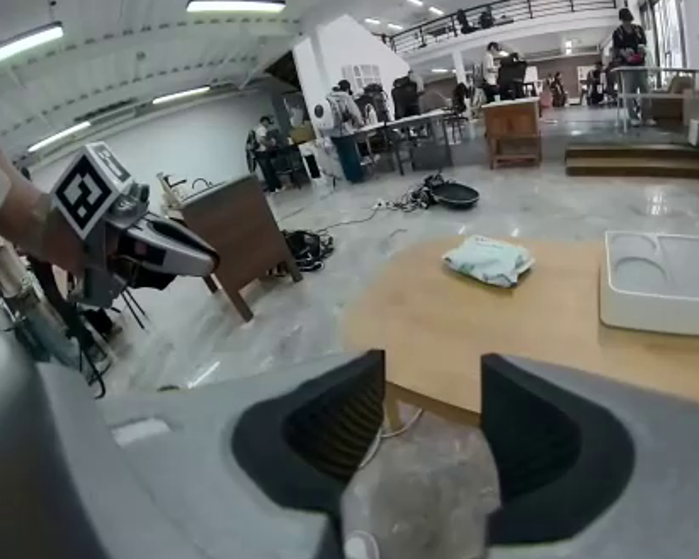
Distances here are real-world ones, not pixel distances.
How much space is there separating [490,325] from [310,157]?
182.44 inches

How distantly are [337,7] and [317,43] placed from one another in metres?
0.753

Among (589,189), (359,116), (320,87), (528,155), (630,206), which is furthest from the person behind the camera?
(320,87)

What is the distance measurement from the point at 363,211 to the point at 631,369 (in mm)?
2615

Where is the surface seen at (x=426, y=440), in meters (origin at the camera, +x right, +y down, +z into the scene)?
(0.203, 0.507, 0.736)

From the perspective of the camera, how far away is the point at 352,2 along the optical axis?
8.088 ft

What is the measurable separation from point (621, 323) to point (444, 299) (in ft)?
1.163

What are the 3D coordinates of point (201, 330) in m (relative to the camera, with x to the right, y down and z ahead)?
(-1.023, 0.369, 1.803)

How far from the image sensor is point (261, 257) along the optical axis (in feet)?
5.400

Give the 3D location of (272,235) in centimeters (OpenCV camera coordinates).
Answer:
(-48.9, -26.6, 165.9)

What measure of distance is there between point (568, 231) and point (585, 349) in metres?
1.331

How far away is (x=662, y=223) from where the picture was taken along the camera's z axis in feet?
2.623

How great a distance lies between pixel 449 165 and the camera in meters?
3.182

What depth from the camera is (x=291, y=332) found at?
1.444m

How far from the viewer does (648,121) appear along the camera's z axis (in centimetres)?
144.7

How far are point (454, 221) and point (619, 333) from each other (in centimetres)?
165.2

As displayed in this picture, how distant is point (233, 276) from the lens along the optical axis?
1.557m

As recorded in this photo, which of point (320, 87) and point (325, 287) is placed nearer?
point (325, 287)

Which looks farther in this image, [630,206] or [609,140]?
[609,140]

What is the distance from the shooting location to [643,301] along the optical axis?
233 mm

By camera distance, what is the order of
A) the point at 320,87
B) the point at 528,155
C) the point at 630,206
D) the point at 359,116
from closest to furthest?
the point at 630,206 → the point at 528,155 → the point at 359,116 → the point at 320,87

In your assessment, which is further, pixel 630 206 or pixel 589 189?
pixel 589 189

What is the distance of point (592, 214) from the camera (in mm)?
1175
